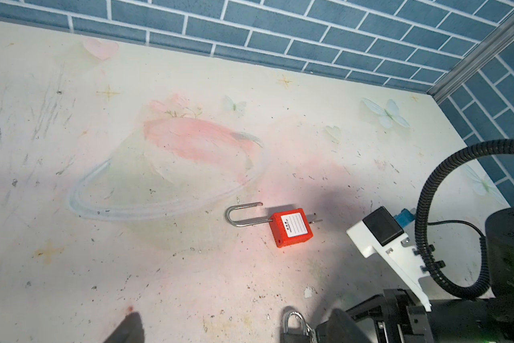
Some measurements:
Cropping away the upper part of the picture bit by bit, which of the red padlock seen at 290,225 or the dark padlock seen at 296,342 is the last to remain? the dark padlock
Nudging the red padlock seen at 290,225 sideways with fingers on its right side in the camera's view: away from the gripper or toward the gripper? toward the gripper
